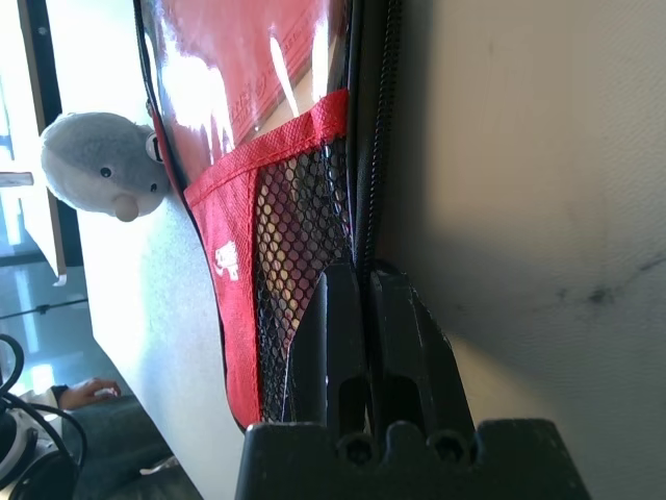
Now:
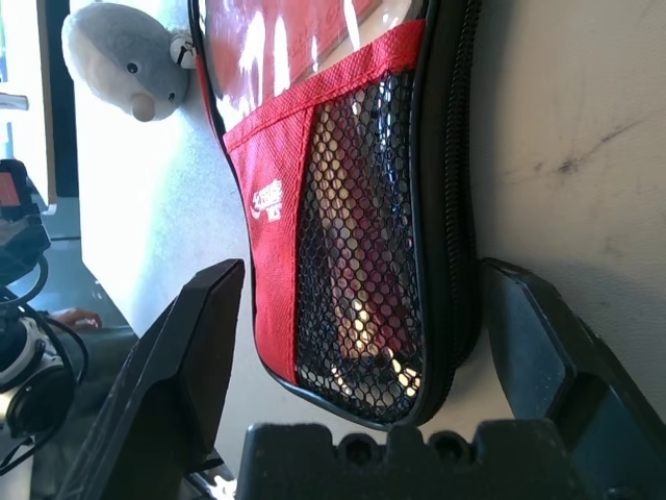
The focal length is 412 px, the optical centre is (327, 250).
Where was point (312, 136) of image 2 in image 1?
[257, 199]
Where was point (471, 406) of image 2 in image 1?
hidden
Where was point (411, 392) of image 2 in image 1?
hidden
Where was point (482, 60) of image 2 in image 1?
[414, 106]
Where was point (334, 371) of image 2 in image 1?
hidden
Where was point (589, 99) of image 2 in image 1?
[524, 138]
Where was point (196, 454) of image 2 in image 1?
out of view
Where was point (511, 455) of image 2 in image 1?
on the gripper
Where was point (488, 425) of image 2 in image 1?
on the gripper
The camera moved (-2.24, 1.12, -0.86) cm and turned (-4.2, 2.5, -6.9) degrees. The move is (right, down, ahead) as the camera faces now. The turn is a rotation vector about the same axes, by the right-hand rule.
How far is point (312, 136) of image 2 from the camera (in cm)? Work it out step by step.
Match in image 1: (257, 199)
Lens distortion: small
Without the rotation = (257, 199) rotated by (4.2, -2.5, 6.9) degrees = (246, 158)
Disparity in x = 246 - 312 = -66 px
Pixels from centre = 246 - 327 = -81 px
Depth = (focal length * move right - pixels from centre * move ahead) / disparity = (412 * (-2.24) - (-81) * (-0.86)) / (-66) = (-922.88 - 69.66) / (-66) = -992.54 / (-66) = 15.0 cm
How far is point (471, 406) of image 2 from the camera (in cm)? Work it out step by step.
Match in image 1: hidden, so can't triangulate
Estimated depth ~ 13.9 cm
